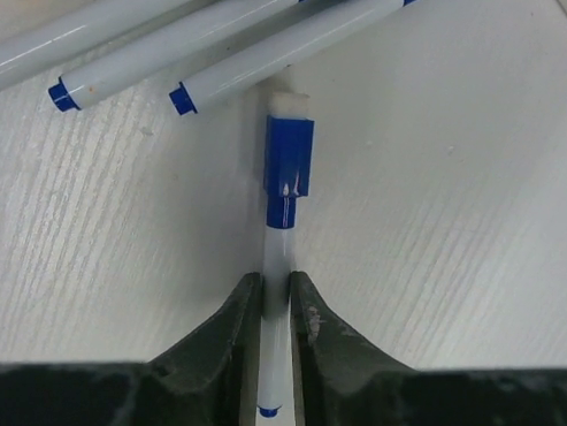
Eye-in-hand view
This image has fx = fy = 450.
> Estimate depth: pixel [413, 65]. In millimetres, please. Just the number.
142
> How far does the camera sit from pixel [484, 50], in millimetres? Just the number.
145
> What distance separates pixel [444, 139] from the camera, in millimetres? Just the number.
151
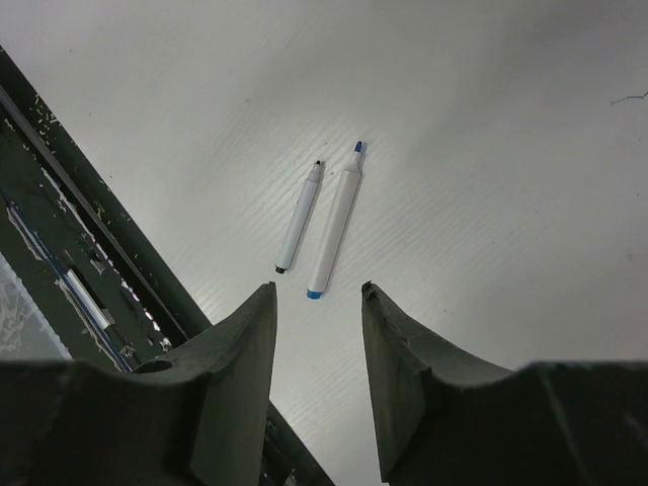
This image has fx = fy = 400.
> Estimate depth: pixel [338, 124]. In millimetres, please. Just the number.
263
> How far does the camera sit from pixel [310, 329], in millimetres? Just the number.
291
> What distance separates pixel [118, 171] from the camera, in millimetres? Just the number.
344
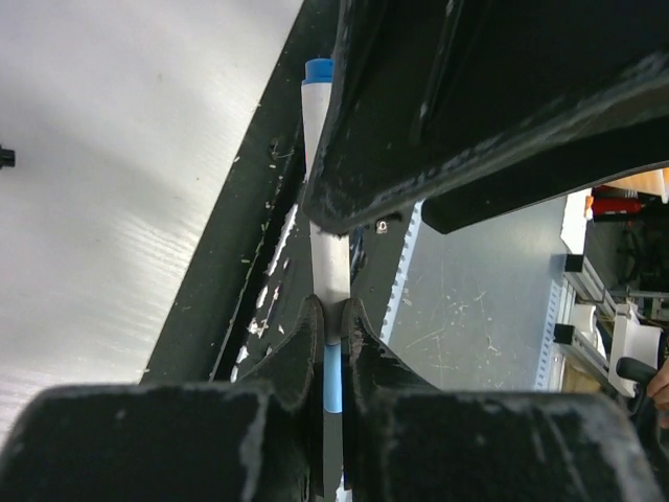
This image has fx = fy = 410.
> Estimate depth: pixel [438, 371]. In millimetres, please. Just the number.
372
> How far does the camera sit from pixel [154, 266], in millimetres? Just the number.
197
> What distance separates pixel [285, 129] from the camera, in millimetres? Just the number.
265
